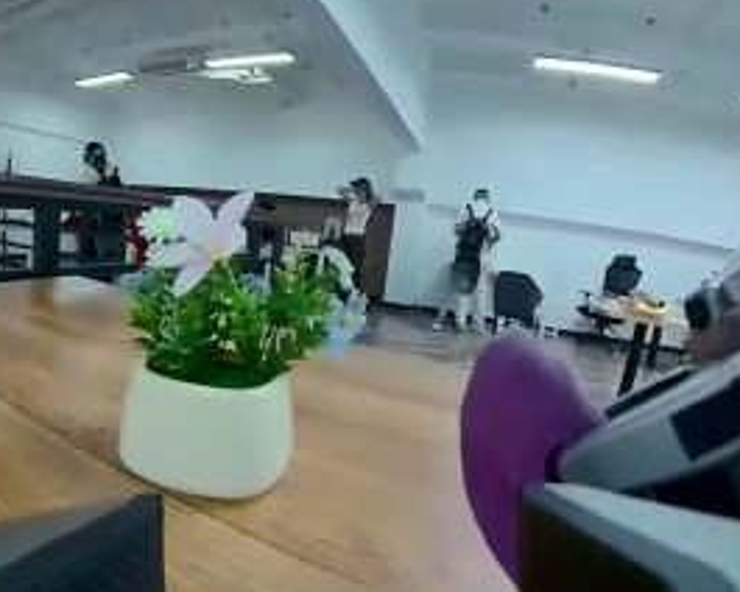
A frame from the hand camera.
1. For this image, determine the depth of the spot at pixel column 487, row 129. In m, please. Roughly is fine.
4.77 meters
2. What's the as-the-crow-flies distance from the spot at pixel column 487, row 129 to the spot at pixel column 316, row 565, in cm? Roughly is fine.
523 centimeters
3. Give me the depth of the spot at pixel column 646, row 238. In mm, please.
4598 millimeters
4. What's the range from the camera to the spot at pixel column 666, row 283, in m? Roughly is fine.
4.63 meters
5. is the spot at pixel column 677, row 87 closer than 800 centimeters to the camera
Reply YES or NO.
YES
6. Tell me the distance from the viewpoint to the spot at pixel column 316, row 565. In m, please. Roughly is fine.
0.22 meters
